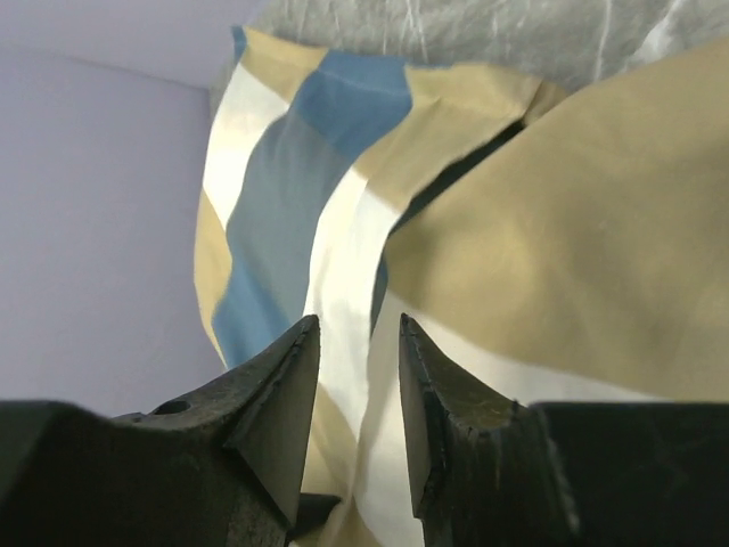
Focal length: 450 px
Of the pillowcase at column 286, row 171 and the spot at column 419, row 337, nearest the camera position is the spot at column 419, row 337.
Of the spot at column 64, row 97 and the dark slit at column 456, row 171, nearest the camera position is the dark slit at column 456, row 171.
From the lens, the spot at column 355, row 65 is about 35.9 cm away.
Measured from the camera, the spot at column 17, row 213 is 68.8 cm away.
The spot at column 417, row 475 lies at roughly 9.9 cm from the camera.
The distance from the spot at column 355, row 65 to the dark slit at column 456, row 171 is 19.5 cm.
